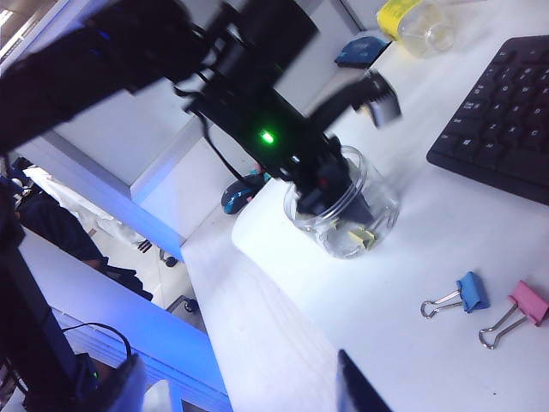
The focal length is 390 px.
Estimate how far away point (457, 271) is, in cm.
30.5
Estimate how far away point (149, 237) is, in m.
0.809
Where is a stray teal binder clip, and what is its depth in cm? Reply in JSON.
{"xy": [472, 292], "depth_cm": 27.8}
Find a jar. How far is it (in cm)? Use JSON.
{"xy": [346, 239], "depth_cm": 37.8}
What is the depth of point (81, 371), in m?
0.478
